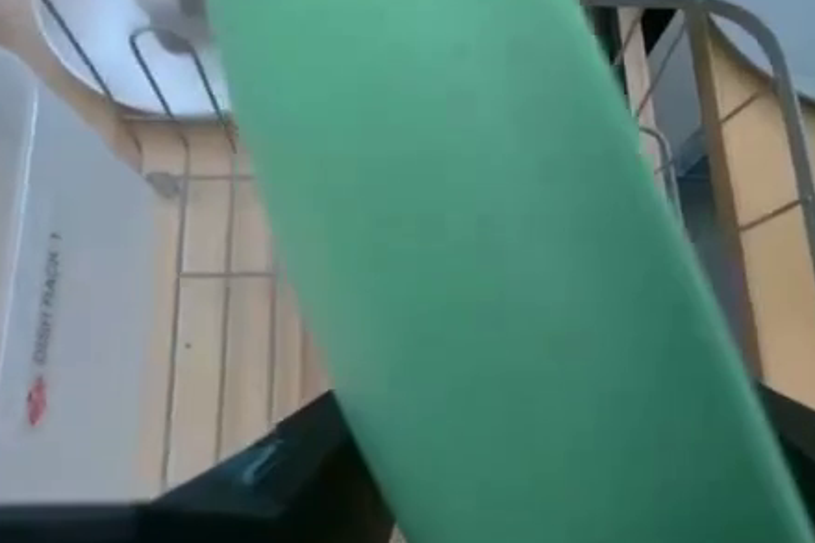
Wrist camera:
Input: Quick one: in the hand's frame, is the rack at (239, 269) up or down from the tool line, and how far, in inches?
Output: Shift 2.7 inches down.
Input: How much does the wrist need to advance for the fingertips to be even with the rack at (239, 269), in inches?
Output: 9.9 inches or so.
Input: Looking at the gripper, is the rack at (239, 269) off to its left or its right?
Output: The rack at (239, 269)? left.
